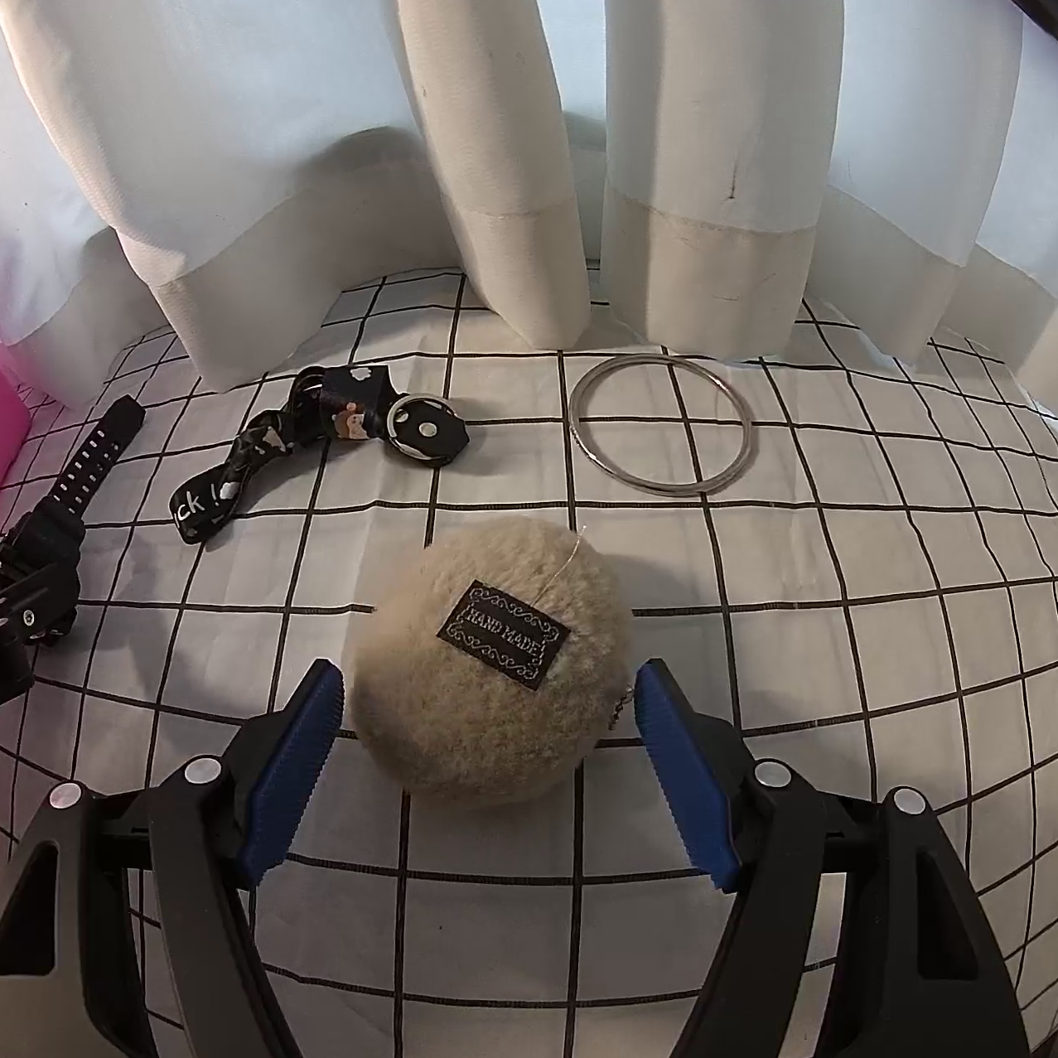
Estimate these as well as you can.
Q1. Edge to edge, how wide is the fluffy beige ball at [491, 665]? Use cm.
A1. Around 7.1 centimeters across.

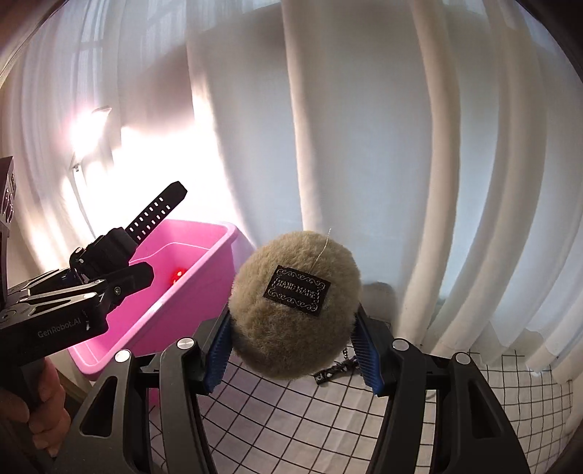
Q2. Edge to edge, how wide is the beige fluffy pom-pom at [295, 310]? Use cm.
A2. Around 6.1 centimeters across.

